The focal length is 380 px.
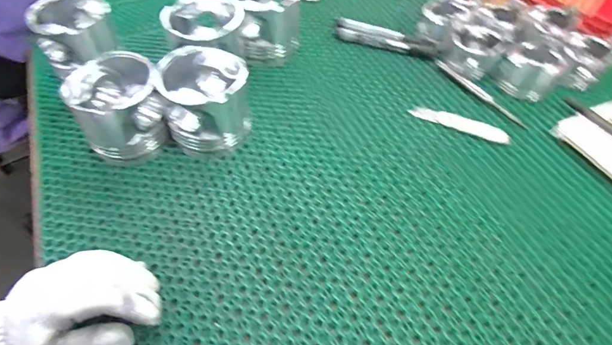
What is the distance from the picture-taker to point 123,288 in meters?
0.282

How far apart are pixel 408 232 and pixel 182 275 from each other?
228 mm

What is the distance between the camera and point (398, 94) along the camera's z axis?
1.696 ft

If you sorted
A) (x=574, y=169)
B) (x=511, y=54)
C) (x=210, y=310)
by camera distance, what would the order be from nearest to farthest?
(x=210, y=310) < (x=574, y=169) < (x=511, y=54)

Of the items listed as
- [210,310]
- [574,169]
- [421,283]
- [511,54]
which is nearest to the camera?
[210,310]

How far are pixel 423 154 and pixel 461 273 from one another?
149mm

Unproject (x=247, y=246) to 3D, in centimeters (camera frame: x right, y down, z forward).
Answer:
(-5.9, 7.4, 36.6)

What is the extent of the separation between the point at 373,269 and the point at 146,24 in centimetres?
52.9

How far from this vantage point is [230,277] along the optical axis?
34.5 centimetres

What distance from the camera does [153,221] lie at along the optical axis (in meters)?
0.377

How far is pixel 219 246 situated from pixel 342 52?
13.71 inches

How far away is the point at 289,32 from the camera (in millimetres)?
521

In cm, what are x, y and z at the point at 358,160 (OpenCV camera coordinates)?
(6.0, -1.3, 44.6)

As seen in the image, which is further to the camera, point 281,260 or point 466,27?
point 466,27

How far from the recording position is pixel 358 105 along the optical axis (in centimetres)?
50.3

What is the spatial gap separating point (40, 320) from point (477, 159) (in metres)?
0.455

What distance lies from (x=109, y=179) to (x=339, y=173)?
262mm

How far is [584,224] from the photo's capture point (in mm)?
406

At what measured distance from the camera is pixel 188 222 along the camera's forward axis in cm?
37.9

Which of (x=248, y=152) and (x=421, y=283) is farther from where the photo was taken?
(x=248, y=152)

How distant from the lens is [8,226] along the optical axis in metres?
1.206

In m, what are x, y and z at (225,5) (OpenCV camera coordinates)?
(-0.108, -0.220, 0.498)

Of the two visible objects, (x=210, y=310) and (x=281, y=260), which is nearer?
(x=210, y=310)
